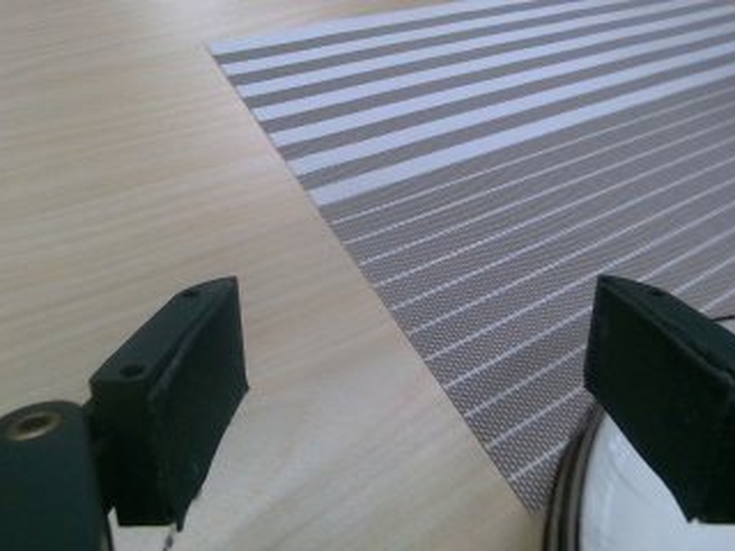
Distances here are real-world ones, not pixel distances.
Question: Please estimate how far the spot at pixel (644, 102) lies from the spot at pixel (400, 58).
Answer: around 6.4 in

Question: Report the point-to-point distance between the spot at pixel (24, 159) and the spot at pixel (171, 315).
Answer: around 7.9 in

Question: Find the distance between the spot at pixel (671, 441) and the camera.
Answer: around 3.0 in

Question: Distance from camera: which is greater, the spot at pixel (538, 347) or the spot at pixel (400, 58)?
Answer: the spot at pixel (400, 58)

